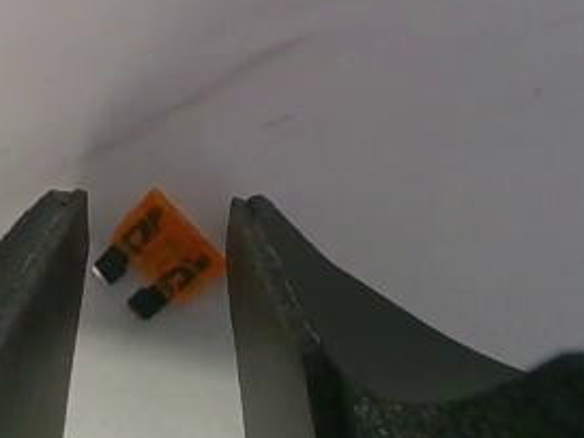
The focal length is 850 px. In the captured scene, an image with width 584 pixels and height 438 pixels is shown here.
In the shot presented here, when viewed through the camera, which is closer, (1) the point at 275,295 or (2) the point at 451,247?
(1) the point at 275,295

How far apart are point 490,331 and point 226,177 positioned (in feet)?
0.179

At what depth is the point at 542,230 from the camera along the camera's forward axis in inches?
6.22

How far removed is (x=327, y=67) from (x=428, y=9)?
0.020 metres

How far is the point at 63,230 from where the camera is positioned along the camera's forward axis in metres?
0.119

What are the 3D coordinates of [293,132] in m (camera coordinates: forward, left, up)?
(0.151, 0.000, 0.016)

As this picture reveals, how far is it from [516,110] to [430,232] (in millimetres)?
26

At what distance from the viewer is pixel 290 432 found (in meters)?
0.084

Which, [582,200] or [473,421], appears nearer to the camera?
[473,421]

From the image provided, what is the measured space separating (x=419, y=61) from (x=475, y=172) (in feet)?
0.073

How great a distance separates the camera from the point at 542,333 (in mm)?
161

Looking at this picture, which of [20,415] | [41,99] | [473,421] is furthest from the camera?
[41,99]

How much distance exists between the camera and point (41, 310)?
0.327 feet

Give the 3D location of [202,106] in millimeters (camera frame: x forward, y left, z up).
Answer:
(149, 16, 20)

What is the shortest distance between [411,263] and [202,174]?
0.040 meters

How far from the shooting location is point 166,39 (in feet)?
0.480

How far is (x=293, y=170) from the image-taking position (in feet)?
0.500

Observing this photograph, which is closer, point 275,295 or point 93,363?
point 275,295

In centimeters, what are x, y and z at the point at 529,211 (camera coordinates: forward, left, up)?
(15.7, -4.1, 0.2)

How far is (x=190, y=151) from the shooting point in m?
0.150

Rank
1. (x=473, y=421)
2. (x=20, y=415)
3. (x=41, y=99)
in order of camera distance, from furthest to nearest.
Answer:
1. (x=41, y=99)
2. (x=20, y=415)
3. (x=473, y=421)

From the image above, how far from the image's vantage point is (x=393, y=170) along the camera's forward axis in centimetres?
15.4

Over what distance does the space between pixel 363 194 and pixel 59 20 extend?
0.206 ft
